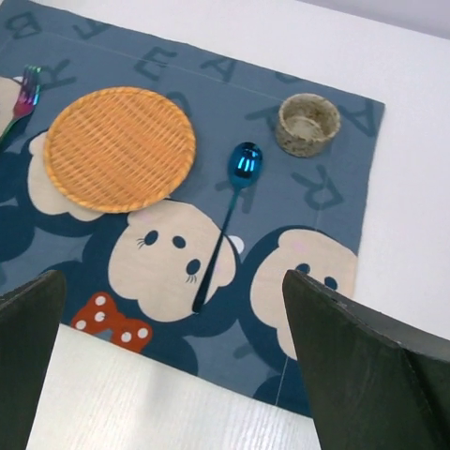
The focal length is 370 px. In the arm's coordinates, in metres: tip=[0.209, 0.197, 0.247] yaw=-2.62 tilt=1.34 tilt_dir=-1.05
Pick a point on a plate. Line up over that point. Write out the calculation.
Plate: pixel (121, 146)
Spot straight below the gripper: (175, 356)
Error right in the picture: about -0.068 m
Error up in the picture: about 0.243 m
Picture right, in the arm's axes = (cos(yaw), sin(yaw)) = (cos(-2.62), sin(-2.62)) = (-0.867, -0.498)
Picture up, in the arm's axes = (-sin(yaw), cos(yaw)) = (0.498, -0.867)
Move = error right * picture right + error up * picture up = -0.068 * (-0.867, -0.498) + 0.243 * (0.498, -0.867) = (0.180, -0.177) m
Goal = tip + move = (0.209, 0.197) + (0.180, -0.177) = (0.389, 0.020) m
Distance to move = sqrt(0.180^2 + (-0.177)^2) = 0.252 m
Lined up already (within 0.02 m)? 0.252 >= 0.02, so no
